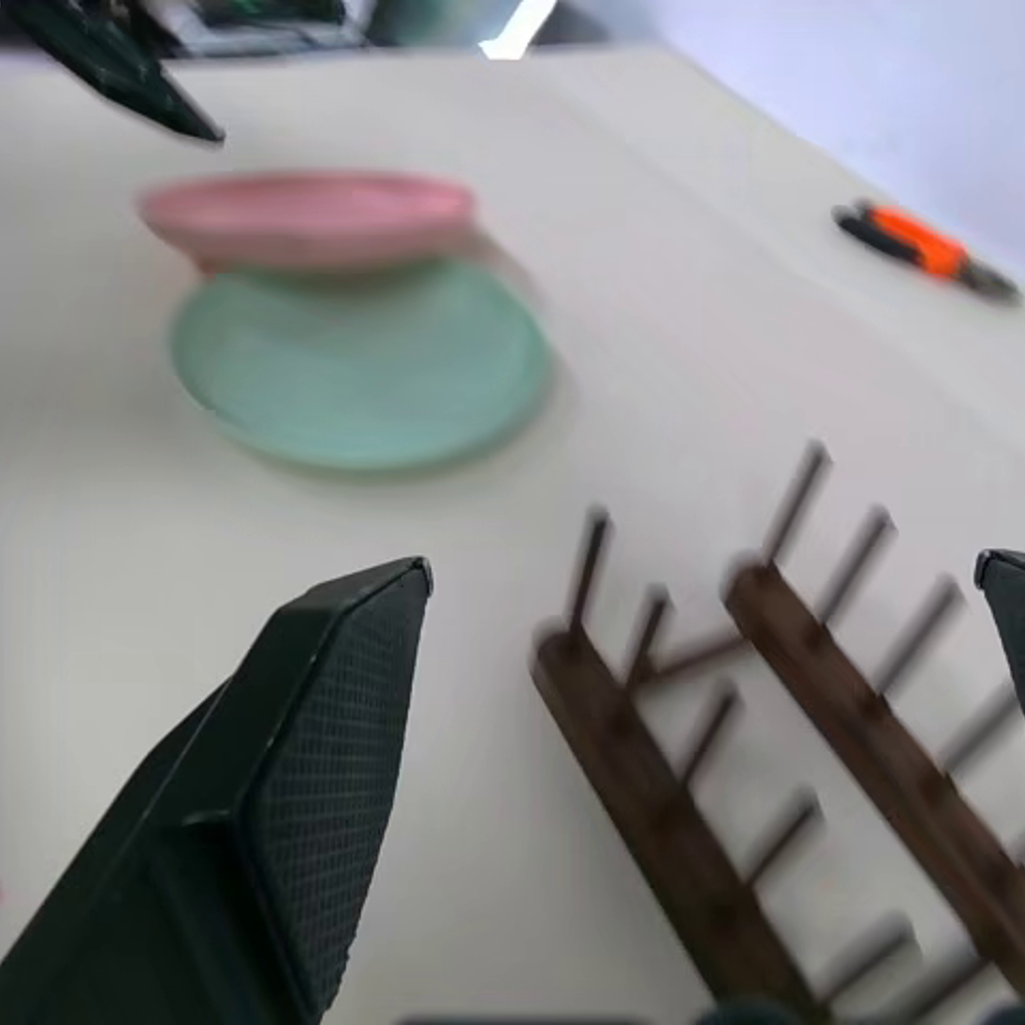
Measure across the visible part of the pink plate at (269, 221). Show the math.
Actual size: about 18.6 cm
Edges: (146, 221), (472, 221)
Apparent size = 472 - 146 = 326 px
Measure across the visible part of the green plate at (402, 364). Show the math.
Actual size: about 18.8 cm
Edges: (179, 377), (550, 357)
Apparent size = sqrt((550 - 179)^2 + (377 - 357)^2) = 372 px
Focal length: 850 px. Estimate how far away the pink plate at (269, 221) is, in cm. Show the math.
Distance = focal length * actual size / apparent size = 850 * 18.6 / 326 = 48.5 cm
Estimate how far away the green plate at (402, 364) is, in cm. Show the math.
Distance = focal length * actual size / apparent size = 850 * 18.8 / 372 = 43.0 cm
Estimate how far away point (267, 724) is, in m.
0.07
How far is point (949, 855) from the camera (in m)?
0.30
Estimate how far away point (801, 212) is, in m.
0.67
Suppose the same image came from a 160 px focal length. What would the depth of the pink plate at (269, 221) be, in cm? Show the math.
Distance = focal length * actual size / apparent size = 160 * 18.6 / 326 = 9.1 cm
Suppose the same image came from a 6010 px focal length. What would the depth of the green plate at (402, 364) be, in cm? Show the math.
Distance = focal length * actual size / apparent size = 6010 * 18.8 / 372 = 303.7 cm
